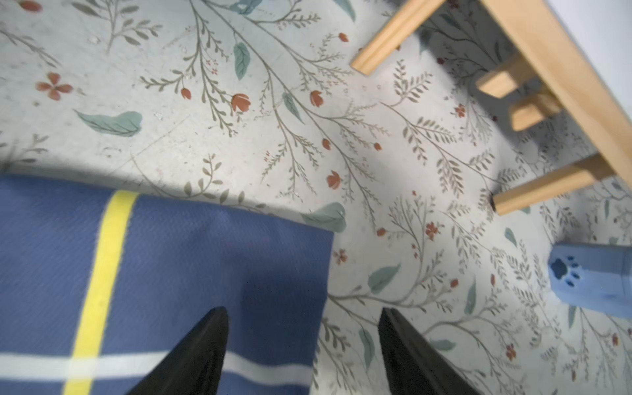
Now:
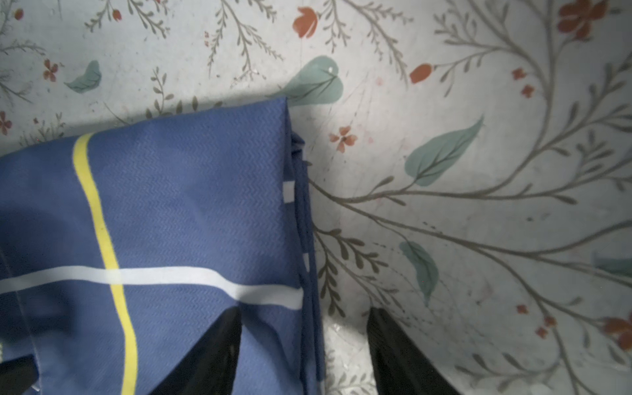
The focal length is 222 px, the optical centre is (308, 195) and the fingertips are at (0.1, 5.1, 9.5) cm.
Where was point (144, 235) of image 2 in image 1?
[159, 314]
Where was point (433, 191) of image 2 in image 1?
[378, 298]
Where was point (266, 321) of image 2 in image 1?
out of view
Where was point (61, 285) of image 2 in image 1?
out of view
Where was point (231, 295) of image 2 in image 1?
[250, 378]
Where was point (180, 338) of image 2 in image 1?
out of view
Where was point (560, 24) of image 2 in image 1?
[426, 231]
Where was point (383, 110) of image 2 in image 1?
[362, 245]
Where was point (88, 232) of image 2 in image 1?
[68, 306]
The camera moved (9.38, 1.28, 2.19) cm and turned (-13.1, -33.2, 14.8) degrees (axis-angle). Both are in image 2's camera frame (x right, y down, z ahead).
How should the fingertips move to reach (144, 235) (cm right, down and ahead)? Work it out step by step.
Same point in image 1: (159, 314)
Lens distortion: small
Corrected for the turn = (159, 314) rotated by (13.1, 33.2, -14.8) degrees = (331, 254)
Parallax in x = 331 - 144 = 187 px
Pixels from centre = 331 - 308 = 23 px
Depth = (focal length · move right - pixels from centre · move ahead) / parallax = (222 · 9.38 - 23 · 2.19) / 187 = (2082.36 - 50.37) / 187 = 2031.99 / 187 = 10.9 cm
Right of the camera = (x - centre x) · depth / focal length = (144 - 308) · 10.9 / 222 = -8.1 cm
Down from the camera = (y - centre y) · depth / focal length = (235 - 195) · 10.9 / 222 = 2.0 cm
From the fingertips = (right, down, depth) - fingertips = (-8.1, 2.0, 10.9) - (0.1, 5.1, 9.5) = (-8.2, -3.1, 1.4) cm
Would closing now pinch that exact spot? no
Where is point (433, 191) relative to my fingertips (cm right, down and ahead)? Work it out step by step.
Same point in image 1: (378, 298)
Lens distortion: small
Corrected for the turn = (378, 298) rotated by (13.1, 33.2, -14.8) degrees = (594, 226)
Parallax in x = 594 - 433 = 161 px
Pixels from centre = 594 - 308 = 286 px
Depth = (focal length · move right - pixels from centre · move ahead) / parallax = (222 · 9.38 - 286 · 2.19) / 161 = (2082.36 - 626.34) / 161 = 1456.02 / 161 = 9.0 cm
Right of the camera = (x - centre x) · depth / focal length = (433 - 308) · 9.0 / 222 = 5.1 cm
Down from the camera = (y - centre y) · depth / focal length = (191 - 195) · 9.0 / 222 = -0.2 cm
From the fingertips = (right, down, depth) - fingertips = (5.1, -0.2, 9.0) - (0.1, 5.1, 9.5) = (5.0, -5.3, -0.5) cm
Would closing now pinch that exact spot? no
